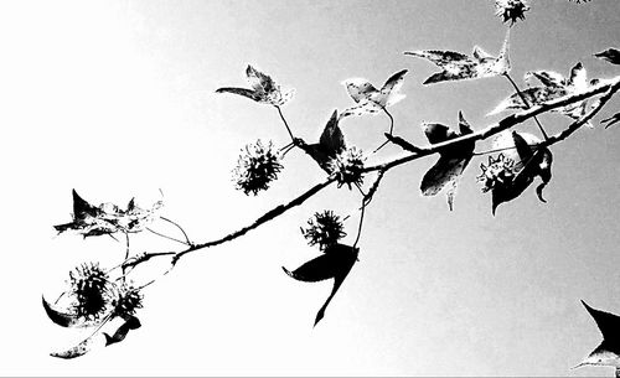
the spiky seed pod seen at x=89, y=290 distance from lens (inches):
21.4
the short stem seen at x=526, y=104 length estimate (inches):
1.8
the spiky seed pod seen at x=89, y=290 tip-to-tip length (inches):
1.4
